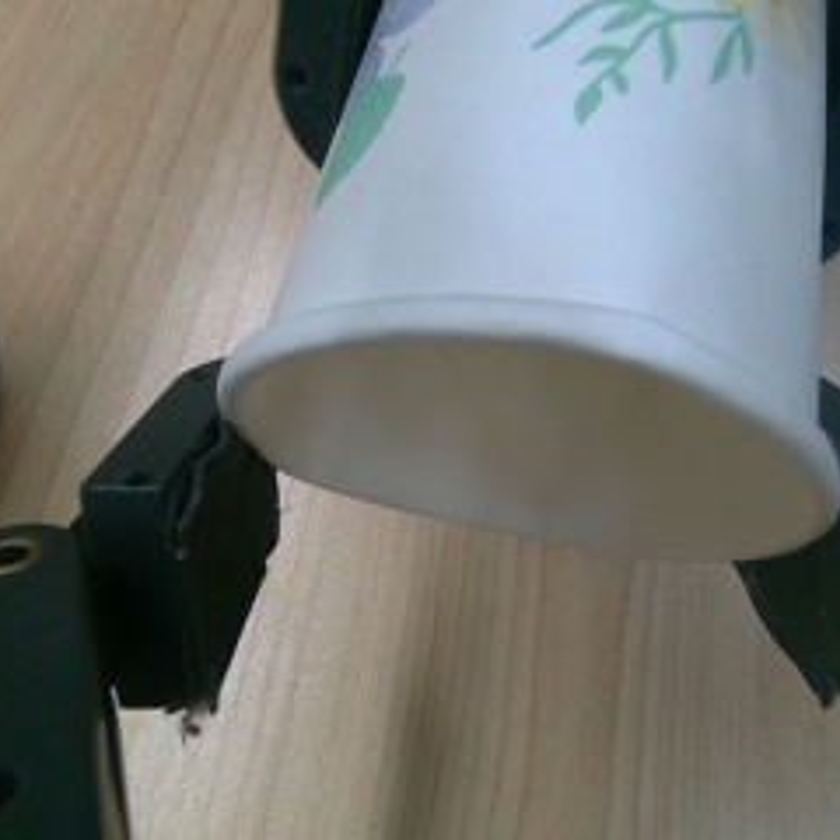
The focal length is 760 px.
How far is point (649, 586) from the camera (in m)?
0.168
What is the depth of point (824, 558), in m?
0.081
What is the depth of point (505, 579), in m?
0.167
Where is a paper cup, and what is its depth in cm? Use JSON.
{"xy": [526, 365], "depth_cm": 6.0}
